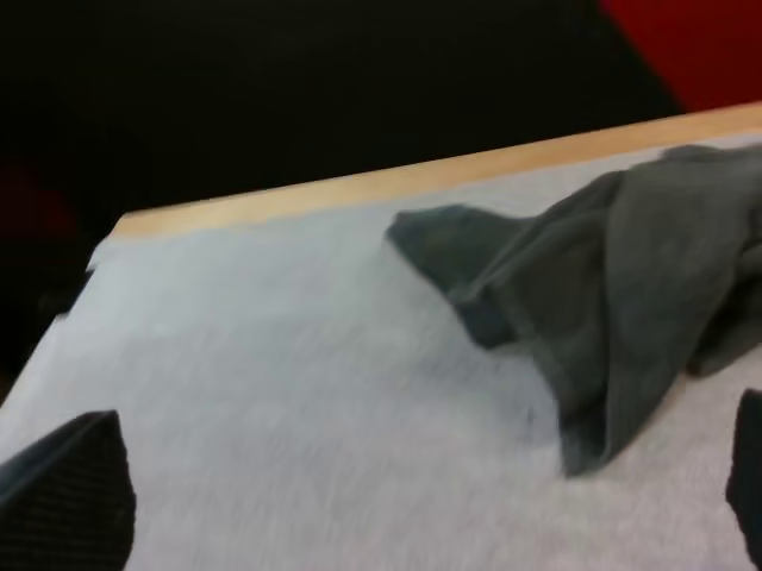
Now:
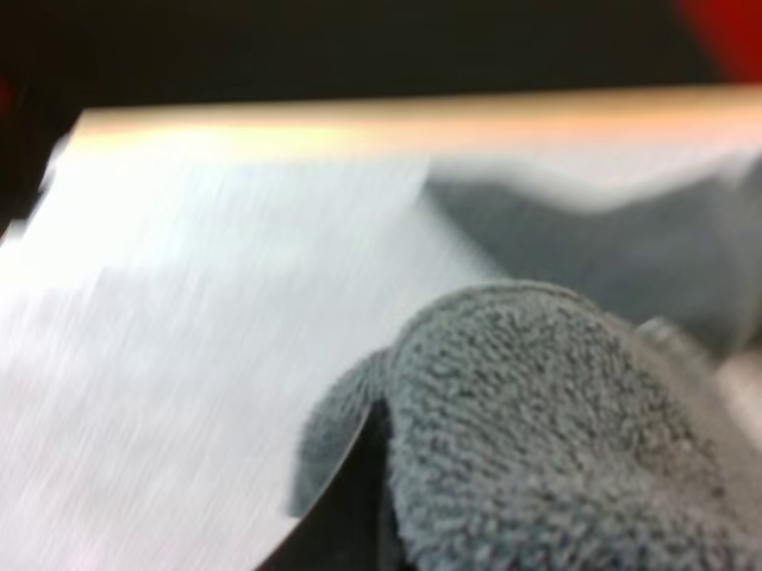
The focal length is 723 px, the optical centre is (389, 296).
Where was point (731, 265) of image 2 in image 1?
[597, 259]
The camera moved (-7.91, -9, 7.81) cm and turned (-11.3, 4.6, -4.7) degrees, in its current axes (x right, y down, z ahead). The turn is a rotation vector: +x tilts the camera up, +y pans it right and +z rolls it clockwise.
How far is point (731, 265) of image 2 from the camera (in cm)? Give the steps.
Match in image 1: (597, 259)
Lens distortion: small
With the camera's turn undone = (597, 259) rotated by (11.3, -4.6, 4.7) degrees = (548, 130)
Shift in x = 548 − 731 = -183 px
Pixels from centre = 548 − 389 = 159 px
Depth = (focal length × move right − pixels from centre × move ahead) ÷ shift = (723 × (-7.91) − 159 × 7.81) ÷ (-183) = (-5718.93 − 1241.79) ÷ (-183) = -6960.72 ÷ (-183) = 38.0 cm
